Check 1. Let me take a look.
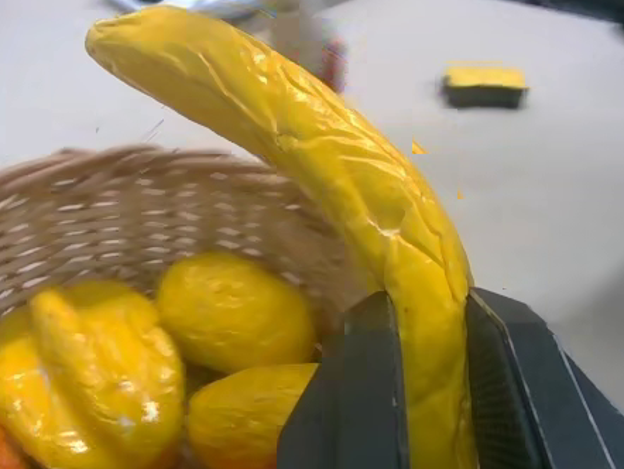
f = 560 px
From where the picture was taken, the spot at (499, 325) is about 7.4 cm away.
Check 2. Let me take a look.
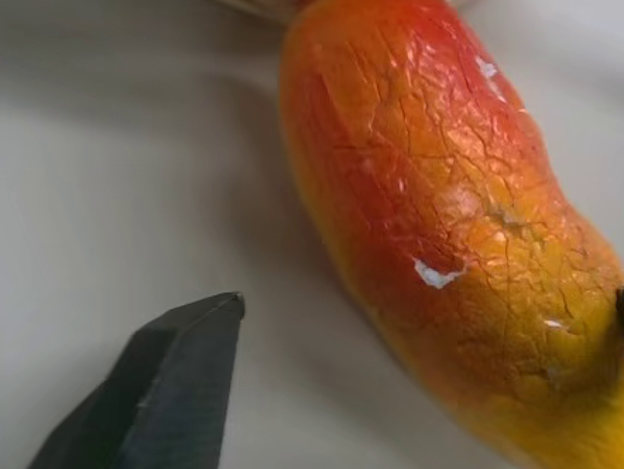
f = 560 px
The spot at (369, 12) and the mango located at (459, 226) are 3.9 cm apart.
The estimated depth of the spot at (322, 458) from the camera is 11.6 cm.
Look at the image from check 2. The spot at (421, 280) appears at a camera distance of 8.8 cm.
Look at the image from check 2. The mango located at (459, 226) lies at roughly 8.7 cm from the camera.
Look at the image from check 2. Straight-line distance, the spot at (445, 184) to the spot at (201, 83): 6.7 cm.
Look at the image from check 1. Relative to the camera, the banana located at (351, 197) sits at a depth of 10.1 cm.
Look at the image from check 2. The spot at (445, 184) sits 8.8 cm from the camera.
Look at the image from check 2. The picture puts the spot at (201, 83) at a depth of 13.0 cm.
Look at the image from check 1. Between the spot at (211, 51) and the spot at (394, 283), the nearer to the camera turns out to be the spot at (394, 283).
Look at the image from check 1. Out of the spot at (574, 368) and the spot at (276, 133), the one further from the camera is the spot at (276, 133).
